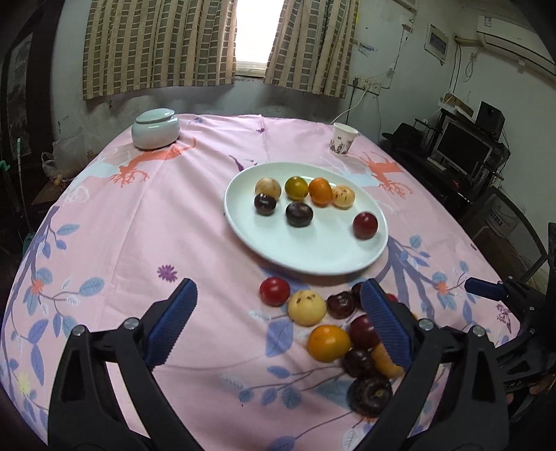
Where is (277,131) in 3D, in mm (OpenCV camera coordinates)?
(-1, -276, 625)

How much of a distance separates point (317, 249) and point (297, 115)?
1118mm

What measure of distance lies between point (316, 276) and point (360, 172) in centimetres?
34.8

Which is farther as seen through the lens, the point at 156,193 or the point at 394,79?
the point at 394,79

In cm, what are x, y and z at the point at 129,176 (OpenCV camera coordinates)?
(-30.3, -8.9, 35.4)

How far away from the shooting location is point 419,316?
0.223 meters

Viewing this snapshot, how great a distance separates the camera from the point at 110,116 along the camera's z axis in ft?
2.841

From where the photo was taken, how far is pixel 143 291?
0.647 ft

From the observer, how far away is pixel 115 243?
9.15 inches

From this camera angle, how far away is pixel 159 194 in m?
0.327

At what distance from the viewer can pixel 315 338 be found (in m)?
0.173

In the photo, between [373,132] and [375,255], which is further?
[373,132]

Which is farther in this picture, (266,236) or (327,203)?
(327,203)

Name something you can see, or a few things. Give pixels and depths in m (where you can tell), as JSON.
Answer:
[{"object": "yellow-orange fruit", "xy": [328, 342], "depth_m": 0.167}, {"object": "pink patterned cloth", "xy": [139, 226], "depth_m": 0.266}, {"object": "red plum", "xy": [365, 226], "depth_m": 0.299}, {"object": "pale lidded jar", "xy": [155, 129], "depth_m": 0.427}, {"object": "white plate", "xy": [264, 239], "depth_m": 0.285}, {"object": "monitor", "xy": [462, 149]}]

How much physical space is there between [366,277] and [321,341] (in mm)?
134

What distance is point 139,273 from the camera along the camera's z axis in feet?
0.694

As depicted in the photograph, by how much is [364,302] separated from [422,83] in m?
1.762

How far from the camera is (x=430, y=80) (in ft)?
3.404
